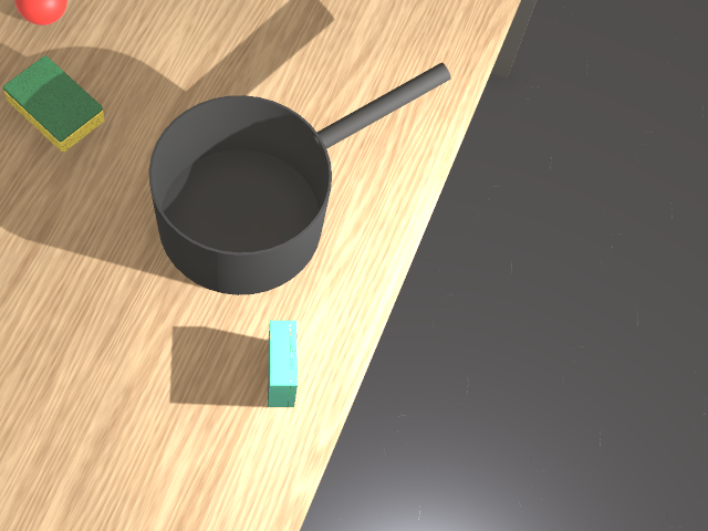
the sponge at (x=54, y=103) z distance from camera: 138 cm
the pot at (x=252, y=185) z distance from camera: 139 cm
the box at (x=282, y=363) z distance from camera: 123 cm
